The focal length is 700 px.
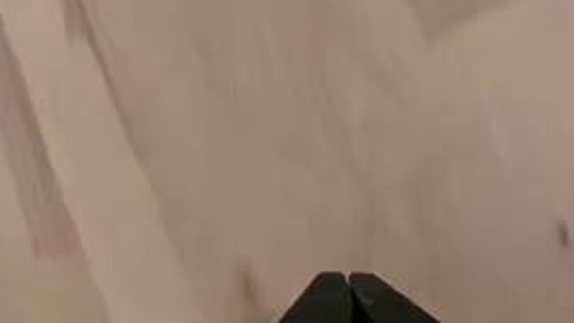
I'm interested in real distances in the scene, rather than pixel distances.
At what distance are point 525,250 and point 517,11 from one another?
0.10 meters

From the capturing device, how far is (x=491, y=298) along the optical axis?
0.901 ft

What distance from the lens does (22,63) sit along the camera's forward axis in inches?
14.42

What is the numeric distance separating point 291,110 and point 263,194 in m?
0.04

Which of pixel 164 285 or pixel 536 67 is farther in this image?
pixel 164 285

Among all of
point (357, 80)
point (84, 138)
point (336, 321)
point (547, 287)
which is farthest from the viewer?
point (84, 138)

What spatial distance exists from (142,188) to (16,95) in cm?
9.4

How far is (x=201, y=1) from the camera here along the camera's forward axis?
0.33m

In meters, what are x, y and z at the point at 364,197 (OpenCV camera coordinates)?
(0.033, 0.015, 0.296)

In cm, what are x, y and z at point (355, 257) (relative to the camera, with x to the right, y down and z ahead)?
(2.9, 4.1, 29.5)

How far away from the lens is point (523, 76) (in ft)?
0.91

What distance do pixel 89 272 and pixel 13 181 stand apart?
67 millimetres

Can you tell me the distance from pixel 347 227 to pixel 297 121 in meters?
0.05

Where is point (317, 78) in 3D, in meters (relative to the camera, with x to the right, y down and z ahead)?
(0.013, -0.036, 0.308)

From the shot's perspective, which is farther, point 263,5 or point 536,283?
point 263,5

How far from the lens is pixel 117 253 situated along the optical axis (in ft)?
1.10

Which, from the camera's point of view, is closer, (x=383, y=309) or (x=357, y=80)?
(x=383, y=309)

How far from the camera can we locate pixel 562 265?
10.49 inches

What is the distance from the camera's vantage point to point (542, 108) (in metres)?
0.27

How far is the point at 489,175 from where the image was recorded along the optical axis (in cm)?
27.9

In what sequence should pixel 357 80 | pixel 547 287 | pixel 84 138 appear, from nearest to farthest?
pixel 547 287, pixel 357 80, pixel 84 138

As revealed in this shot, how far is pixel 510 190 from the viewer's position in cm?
27.6

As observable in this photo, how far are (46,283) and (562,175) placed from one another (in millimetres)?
250
